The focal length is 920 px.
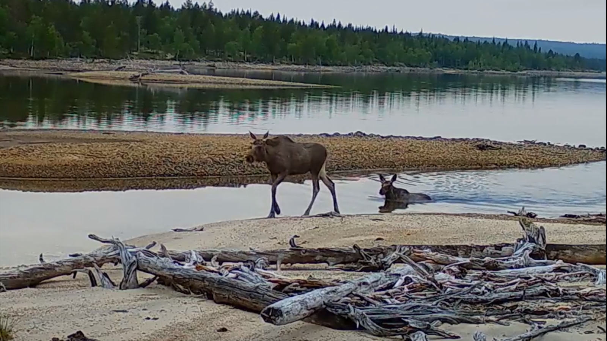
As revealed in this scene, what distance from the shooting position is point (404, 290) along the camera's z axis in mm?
8469

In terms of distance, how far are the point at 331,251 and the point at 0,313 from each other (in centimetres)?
400

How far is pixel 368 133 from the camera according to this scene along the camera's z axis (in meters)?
36.6

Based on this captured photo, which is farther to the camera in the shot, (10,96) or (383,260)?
(10,96)

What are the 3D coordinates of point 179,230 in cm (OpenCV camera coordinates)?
(-207, 100, 1527)

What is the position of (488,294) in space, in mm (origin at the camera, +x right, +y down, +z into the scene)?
(1685, 1129, 8344)

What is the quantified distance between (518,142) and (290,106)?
1962 centimetres

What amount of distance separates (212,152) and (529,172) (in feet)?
32.0

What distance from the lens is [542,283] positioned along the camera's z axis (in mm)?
8906

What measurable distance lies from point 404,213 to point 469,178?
7.81 m

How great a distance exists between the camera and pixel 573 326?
25.0 feet

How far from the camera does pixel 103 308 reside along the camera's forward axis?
8.72 metres

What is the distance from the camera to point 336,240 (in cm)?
1393

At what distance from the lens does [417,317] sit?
25.2 feet

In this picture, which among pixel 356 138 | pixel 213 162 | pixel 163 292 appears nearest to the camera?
pixel 163 292

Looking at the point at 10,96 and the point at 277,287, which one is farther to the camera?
the point at 10,96

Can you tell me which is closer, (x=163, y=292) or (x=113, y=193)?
(x=163, y=292)

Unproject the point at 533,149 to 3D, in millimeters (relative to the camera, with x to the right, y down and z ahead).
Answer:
(8357, -780, 33312)

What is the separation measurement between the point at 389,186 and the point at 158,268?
37.9 ft

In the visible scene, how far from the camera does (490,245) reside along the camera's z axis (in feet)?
37.1

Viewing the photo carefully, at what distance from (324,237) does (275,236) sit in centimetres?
76

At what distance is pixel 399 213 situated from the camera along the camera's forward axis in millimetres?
18531

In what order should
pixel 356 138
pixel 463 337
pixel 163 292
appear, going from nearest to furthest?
pixel 463 337 < pixel 163 292 < pixel 356 138
